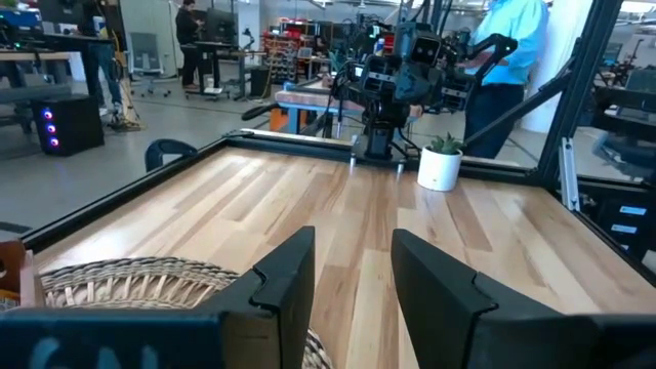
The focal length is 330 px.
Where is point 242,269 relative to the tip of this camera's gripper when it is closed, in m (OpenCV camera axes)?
(-0.110, 0.074, 0.267)

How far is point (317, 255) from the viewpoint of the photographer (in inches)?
16.11

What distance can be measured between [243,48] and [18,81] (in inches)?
96.78

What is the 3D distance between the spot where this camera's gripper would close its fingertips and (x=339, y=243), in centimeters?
33.2

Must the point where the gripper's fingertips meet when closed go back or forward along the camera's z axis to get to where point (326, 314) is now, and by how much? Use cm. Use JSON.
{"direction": "forward", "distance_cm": 21.1}

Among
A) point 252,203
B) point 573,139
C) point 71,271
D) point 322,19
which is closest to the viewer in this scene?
point 71,271

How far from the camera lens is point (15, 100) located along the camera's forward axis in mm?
2539

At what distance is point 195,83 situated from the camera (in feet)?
15.312

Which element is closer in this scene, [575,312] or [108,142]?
[575,312]

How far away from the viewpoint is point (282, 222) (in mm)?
480

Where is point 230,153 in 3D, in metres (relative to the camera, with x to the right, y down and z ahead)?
(-0.228, -0.077, 0.756)

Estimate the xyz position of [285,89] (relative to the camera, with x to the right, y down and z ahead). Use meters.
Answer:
(-0.259, -0.564, 1.920)

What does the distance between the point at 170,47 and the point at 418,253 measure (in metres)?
5.256

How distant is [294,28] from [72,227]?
4324mm

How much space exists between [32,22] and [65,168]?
1.520 meters

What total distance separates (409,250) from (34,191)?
2919mm

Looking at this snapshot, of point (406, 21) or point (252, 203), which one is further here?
point (406, 21)

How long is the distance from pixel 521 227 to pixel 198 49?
483.2cm

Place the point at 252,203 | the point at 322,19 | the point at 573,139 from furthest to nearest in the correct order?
the point at 322,19 > the point at 573,139 > the point at 252,203

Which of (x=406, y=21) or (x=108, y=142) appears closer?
(x=406, y=21)

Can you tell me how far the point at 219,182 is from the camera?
59.6cm

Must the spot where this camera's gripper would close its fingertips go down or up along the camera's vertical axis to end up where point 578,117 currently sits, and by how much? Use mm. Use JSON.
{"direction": "up", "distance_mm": 159}

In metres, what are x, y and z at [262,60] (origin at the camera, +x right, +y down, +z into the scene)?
(-0.910, -1.705, 4.473)

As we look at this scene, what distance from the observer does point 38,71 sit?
2.841 meters

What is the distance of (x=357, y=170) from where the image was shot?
70.2 centimetres

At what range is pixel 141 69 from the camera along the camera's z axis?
178.20 inches

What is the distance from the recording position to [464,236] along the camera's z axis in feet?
1.558
